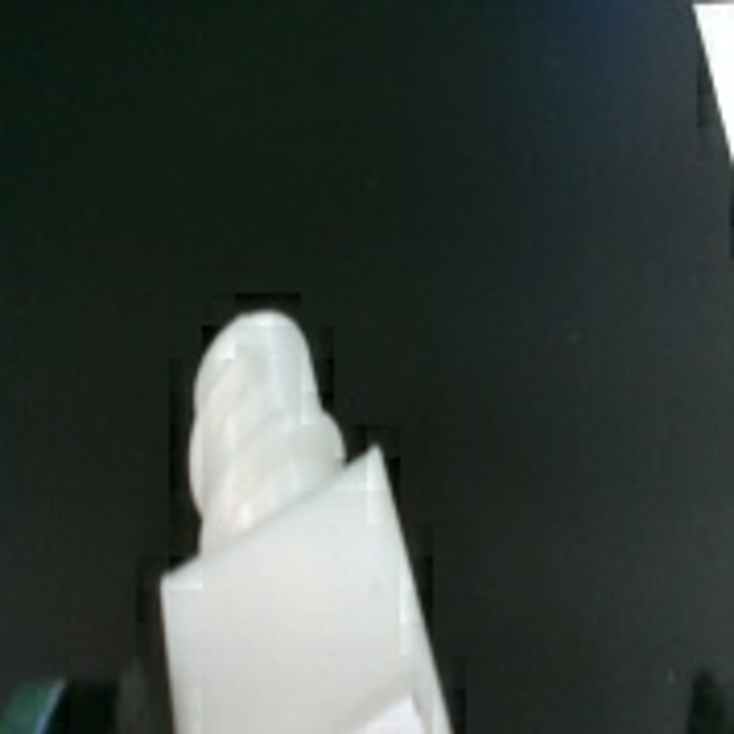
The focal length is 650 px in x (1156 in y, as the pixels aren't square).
Question: The spot at pixel (x=496, y=719) or the spot at pixel (x=397, y=162): which one is farther away from the camera?
Answer: The spot at pixel (x=397, y=162).

Question: If I'm looking through this camera, how far away is the spot at pixel (x=30, y=546)? Use inches.
Answer: Around 4.8 inches.

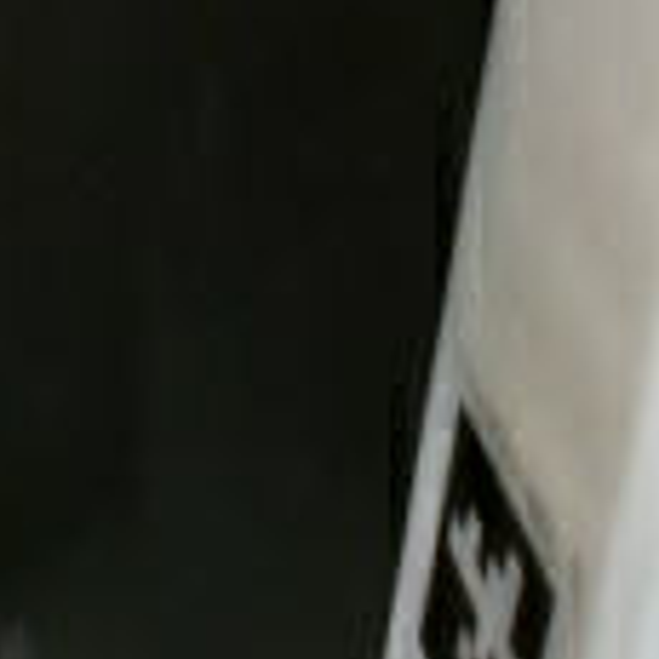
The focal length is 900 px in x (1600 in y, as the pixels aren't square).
Question: The spot at pixel (x=54, y=191) or the spot at pixel (x=295, y=501): which one is farther away from the camera?
Answer: The spot at pixel (x=295, y=501).

Question: If I'm looking through this camera, how far away is the spot at pixel (x=564, y=449)? Use inches.
Answer: Around 3.4 inches.

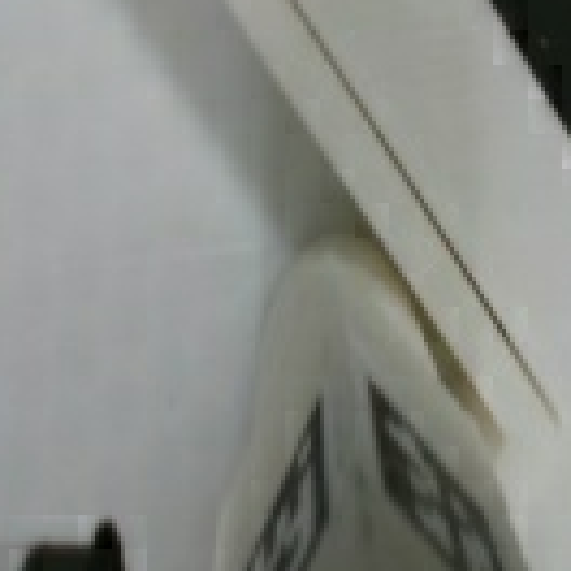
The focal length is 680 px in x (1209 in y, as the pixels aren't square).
Question: The spot at pixel (x=153, y=482) or the spot at pixel (x=469, y=430): which one is farther away from the camera?
Answer: The spot at pixel (x=153, y=482).

Question: If I'm looking through this camera, how far away is the spot at pixel (x=356, y=97)? Use inches.
Answer: Around 4.3 inches.

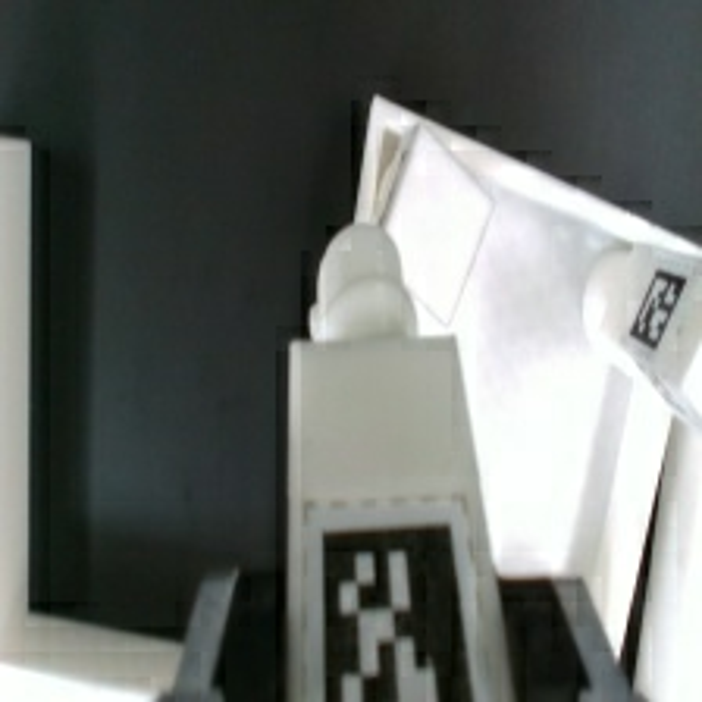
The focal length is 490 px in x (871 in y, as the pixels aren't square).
Question: The spot at pixel (x=590, y=230) or the spot at pixel (x=656, y=358): which one is farther away from the camera?
Answer: The spot at pixel (x=590, y=230).

Question: If I'm looking through this camera, how far away is the spot at pixel (x=321, y=61)? Use inches.
Answer: Around 10.0 inches.

